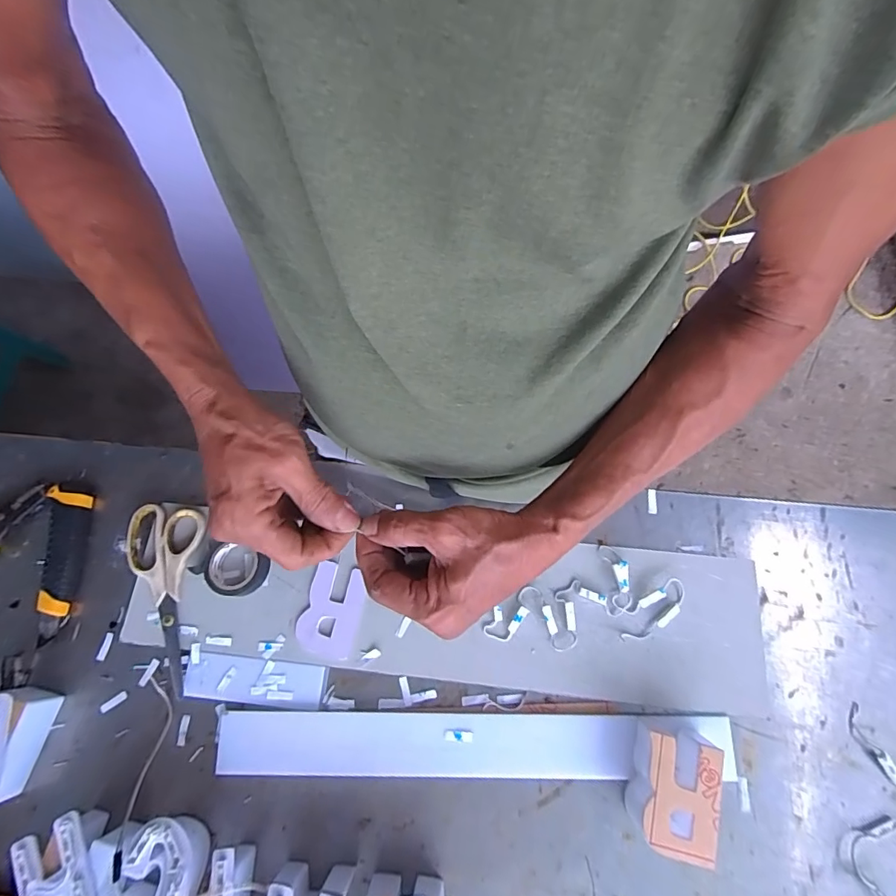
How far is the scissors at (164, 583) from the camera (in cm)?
47.7
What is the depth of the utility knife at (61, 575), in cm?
49.0
